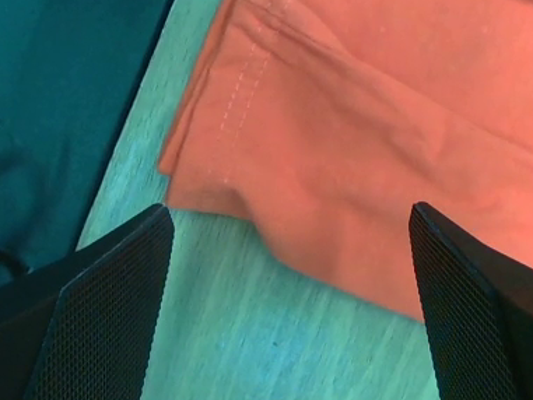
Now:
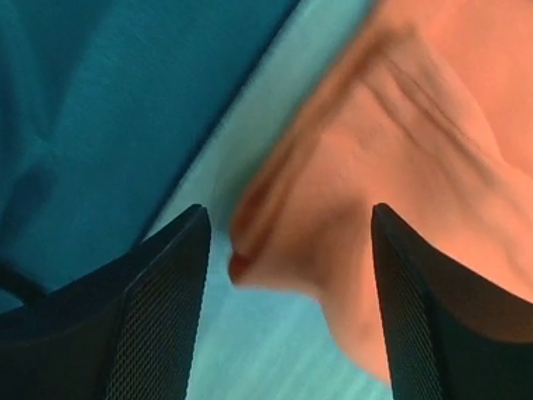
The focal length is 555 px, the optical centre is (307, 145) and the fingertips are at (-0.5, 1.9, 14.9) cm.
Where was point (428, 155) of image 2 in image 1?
[295, 68]
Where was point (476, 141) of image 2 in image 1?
[323, 43]
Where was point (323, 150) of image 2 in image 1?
[214, 81]
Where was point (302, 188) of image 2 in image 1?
[202, 113]
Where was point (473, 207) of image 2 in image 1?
[342, 101]
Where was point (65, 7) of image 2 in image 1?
[2, 16]
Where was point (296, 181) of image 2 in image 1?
[197, 108]
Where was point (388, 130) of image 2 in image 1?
[259, 55]
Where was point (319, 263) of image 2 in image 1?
[232, 175]
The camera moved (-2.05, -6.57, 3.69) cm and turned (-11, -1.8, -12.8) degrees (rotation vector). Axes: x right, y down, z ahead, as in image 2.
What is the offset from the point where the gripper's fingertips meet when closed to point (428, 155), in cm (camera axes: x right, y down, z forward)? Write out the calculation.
In image 1: (295, 68)
Lens distortion: small
Without the rotation = (295, 68) rotated by (11, 1.8, 12.8) degrees = (343, -43)
Disparity in y = -43 − 155 = -198 px
Pixels from centre = -43 − 145 = -188 px
Depth = (focal length × move down − pixels from centre × move ahead) ÷ disparity = (555 × (-6.57) − (-188) × 3.69) ÷ (-198) = (-3646.35 − (-693.72)) ÷ (-198) = -2952.63 ÷ (-198) = 14.9 cm
Right of the camera = (x − centre x) × depth ÷ focal length = (428 − 307) × 14.9 ÷ 555 = 3.2 cm
Down from the camera = (y − centre y) × depth ÷ focal length = (155 − 145) × 14.9 ÷ 555 = 0.3 cm
Offset = (right, down, depth) − fingertips = (3.2, 0.3, 14.9) − (-0.5, 1.9, 14.9) = (3.7, -1.6, 0.0) cm
If I closed now, would that point be between the fingertips? maybe
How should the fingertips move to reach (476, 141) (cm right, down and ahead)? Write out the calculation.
In image 1: (323, 43)
Lens distortion: small
Without the rotation = (323, 43) rotated by (11, 1.8, 12.8) degrees = (378, -63)
Disparity in y = -63 − 141 = -204 px
Pixels from centre = -63 − 145 = -208 px
Depth = (focal length × move down − pixels from centre × move ahead) ÷ disparity = (555 × (-6.57) − (-208) × 3.69) ÷ (-204) = (-3646.35 − (-767.52)) ÷ (-204) = -2878.83 ÷ (-204) = 14.1 cm
Right of the camera = (x − centre x) × depth ÷ focal length = (476 − 307) × 14.1 ÷ 555 = 4.3 cm
Down from the camera = (y − centre y) × depth ÷ focal length = (141 − 145) × 14.1 ÷ 555 = -0.1 cm
Offset = (right, down, depth) − fingertips = (4.3, -0.1, 14.1) − (-0.5, 1.9, 14.9) = (4.8, -2.0, -0.8) cm
If I closed now, would that point be between the fingertips? no
